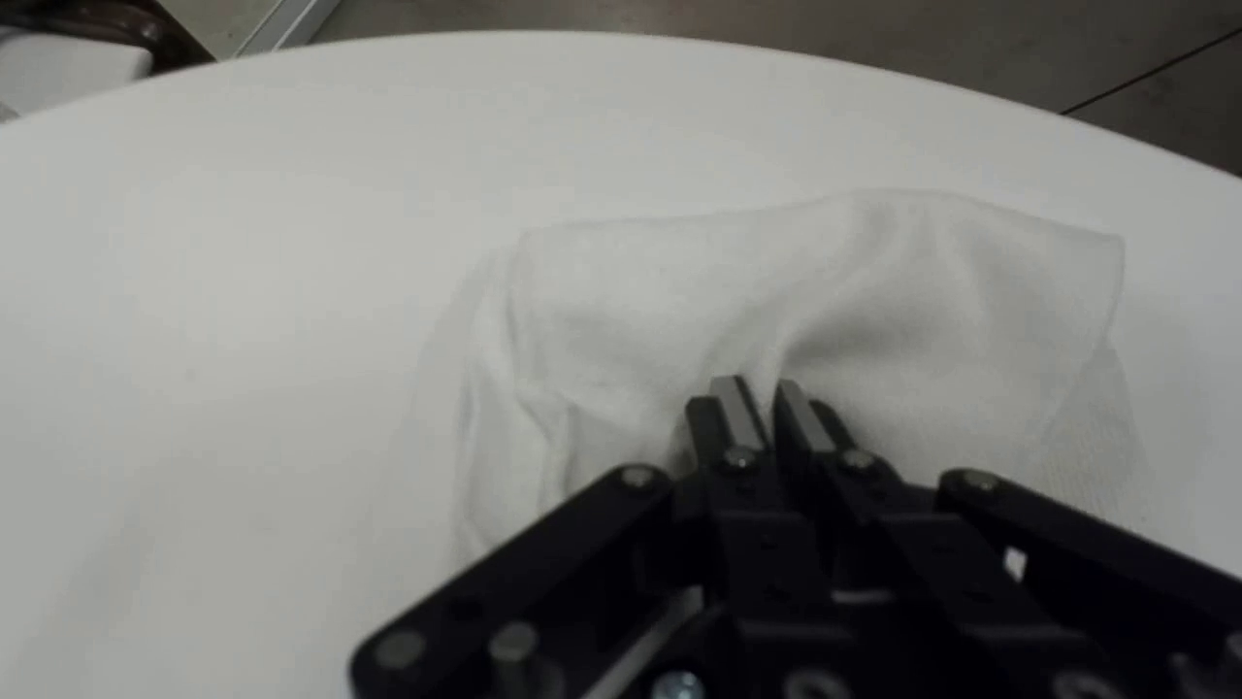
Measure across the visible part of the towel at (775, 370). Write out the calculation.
Physical span ~ 15.9 cm
Opposite edges: (459, 394), (1112, 346)
Span in pixels = sqrt((1112 - 459)**2 + (394 - 346)**2) = 655 px
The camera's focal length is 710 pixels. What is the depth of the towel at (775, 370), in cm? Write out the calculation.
Distance = focal length * physical span / span in pixels = 710 * 15.9 / 655 = 17.2 cm
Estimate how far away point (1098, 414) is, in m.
0.16
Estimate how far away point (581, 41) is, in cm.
23.5
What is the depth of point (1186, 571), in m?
0.10
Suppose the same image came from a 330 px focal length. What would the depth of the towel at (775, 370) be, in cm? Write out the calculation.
Distance = focal length * physical span / span in pixels = 330 * 15.9 / 655 = 8.0 cm
